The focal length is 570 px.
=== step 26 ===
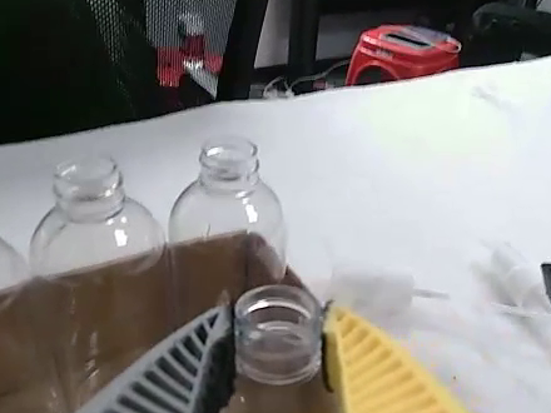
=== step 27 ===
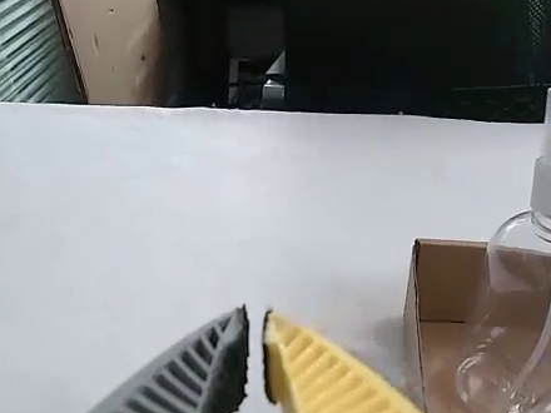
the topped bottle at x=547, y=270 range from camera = 7.8 in
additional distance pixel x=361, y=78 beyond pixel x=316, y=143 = 7.2 in
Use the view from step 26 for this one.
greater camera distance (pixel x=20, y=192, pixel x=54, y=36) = pixel x=54, y=36
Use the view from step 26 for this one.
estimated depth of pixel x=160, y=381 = 3.9 in
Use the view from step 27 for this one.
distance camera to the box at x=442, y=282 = 11.6 in
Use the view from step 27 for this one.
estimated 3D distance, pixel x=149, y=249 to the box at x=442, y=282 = 7.1 in
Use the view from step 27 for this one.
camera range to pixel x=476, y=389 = 10.1 in
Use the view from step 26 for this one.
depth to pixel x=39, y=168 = 16.6 in
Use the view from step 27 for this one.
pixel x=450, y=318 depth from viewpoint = 12.0 in
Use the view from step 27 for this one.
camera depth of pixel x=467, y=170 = 17.3 in
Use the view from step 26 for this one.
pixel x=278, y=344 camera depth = 5.1 in
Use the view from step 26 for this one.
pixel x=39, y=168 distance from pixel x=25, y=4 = 7.9 in
